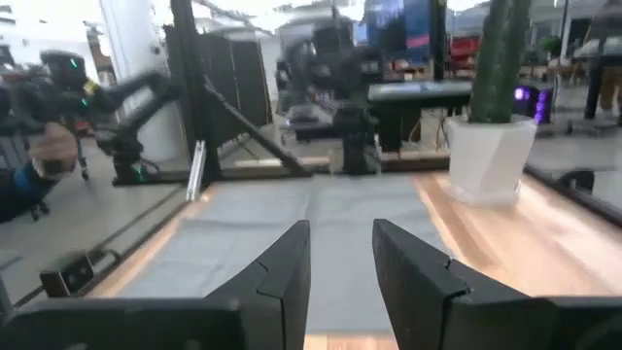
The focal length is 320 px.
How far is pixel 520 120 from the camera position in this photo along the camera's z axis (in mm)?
537

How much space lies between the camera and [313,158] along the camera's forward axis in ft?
2.967

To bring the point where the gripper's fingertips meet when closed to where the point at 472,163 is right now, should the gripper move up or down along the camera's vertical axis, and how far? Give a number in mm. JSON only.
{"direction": "up", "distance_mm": 41}

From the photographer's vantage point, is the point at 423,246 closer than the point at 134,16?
Yes

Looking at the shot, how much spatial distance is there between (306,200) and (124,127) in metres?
0.503

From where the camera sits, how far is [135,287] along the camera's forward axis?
0.411 m

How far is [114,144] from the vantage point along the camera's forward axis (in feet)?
2.554

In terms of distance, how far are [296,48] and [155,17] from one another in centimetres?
398.0

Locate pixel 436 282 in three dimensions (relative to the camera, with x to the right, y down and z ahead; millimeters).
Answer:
(25, 21, 63)

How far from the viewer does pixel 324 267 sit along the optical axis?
1.383 feet

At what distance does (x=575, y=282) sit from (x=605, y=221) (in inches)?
7.49

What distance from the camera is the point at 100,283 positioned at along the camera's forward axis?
0.426 meters

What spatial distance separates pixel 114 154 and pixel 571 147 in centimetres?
419.9

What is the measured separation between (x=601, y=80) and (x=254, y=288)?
17.328ft

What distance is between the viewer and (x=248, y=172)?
818 millimetres

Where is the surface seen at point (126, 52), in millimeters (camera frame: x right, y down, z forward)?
(-2108, -1413, 3554)

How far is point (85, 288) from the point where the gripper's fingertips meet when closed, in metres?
0.436

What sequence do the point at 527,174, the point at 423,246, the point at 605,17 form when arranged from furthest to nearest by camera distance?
the point at 605,17 > the point at 527,174 > the point at 423,246

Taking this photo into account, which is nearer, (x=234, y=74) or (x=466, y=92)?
(x=466, y=92)

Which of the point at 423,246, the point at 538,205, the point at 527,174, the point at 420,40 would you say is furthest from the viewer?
the point at 420,40

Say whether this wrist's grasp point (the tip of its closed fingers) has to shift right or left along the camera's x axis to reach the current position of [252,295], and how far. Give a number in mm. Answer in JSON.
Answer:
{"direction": "left", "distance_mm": 22}

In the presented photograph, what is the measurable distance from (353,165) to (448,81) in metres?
0.802

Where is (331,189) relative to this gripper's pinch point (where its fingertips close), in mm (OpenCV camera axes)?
(33, 8, 578)

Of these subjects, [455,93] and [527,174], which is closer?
[527,174]

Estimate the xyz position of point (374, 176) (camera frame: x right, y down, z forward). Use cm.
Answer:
(14.7, -0.1, 73.8)

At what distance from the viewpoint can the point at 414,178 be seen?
2.304 ft

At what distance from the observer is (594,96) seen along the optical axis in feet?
12.661
